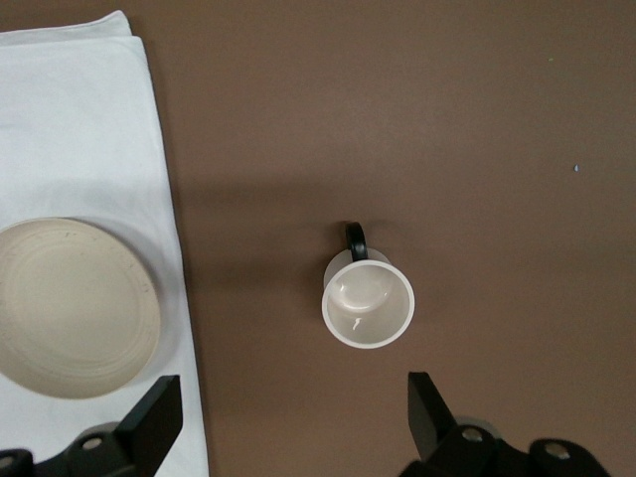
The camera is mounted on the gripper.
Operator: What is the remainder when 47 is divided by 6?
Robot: Five
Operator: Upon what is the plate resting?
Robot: A white cloth
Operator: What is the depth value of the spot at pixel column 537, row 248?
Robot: 0.471 m from the camera.
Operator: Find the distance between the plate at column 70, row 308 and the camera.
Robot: I'd estimate 0.470 m.
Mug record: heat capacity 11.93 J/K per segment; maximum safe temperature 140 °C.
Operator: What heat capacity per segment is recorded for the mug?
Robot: The recorded heat capacity of the mug is 11.93 J/K per segment.
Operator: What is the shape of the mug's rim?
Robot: Circular
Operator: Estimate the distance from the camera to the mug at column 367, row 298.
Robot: About 0.477 m.
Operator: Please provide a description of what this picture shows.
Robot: The picture shows a brown surface viewed from above, with a white mug that has a black handle, a beige plate on a white cloth, and two black gripper fingers at the lower edge.
